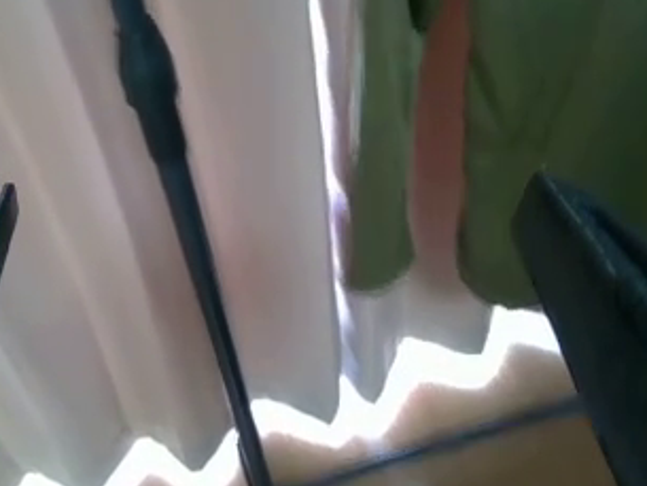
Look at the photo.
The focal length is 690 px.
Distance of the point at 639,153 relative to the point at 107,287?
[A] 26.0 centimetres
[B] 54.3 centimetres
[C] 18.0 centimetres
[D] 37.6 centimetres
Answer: [B]
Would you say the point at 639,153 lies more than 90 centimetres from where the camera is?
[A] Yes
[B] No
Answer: [B]
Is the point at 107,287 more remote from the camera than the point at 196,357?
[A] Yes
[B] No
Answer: [B]
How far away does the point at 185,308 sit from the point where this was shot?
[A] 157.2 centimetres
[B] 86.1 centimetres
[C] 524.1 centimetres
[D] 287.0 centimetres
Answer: [B]
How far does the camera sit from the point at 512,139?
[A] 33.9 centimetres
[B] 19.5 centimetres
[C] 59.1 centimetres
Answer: [C]
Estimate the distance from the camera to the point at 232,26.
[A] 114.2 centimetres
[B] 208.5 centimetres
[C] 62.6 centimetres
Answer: [C]
